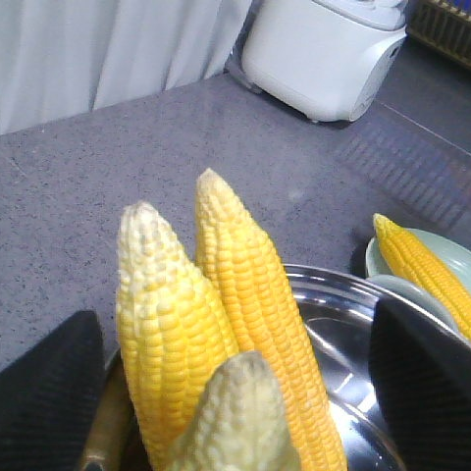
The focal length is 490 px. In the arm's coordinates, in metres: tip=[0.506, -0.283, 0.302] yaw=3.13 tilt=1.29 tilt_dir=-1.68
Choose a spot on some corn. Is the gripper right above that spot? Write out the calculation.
Corn: at (175, 334)
Spot straight below the gripper: (234, 339)
Error right in the image ≈ -0.005 m
Error up in the image ≈ 0.030 m
Image right, in the arm's axes = (cos(yaw), sin(yaw)) = (cos(3.13), sin(3.13)) = (-1.000, 0.012)
Image up, in the arm's axes = (-sin(yaw), cos(yaw)) = (-0.012, -1.000)
Move = error right × image right + error up × image up = -0.005 × (-1.000, 0.012) + 0.030 × (-0.012, -1.000) = (0.005, -0.030) m
Goal = tip + move = (0.506, -0.283) + (0.005, -0.030) = (0.511, -0.313) m
Length of the move = √(0.005² + (-0.030)²) = 0.030 m
Lined up (within 0.02 m)? 0.030 ≥ 0.02, so no
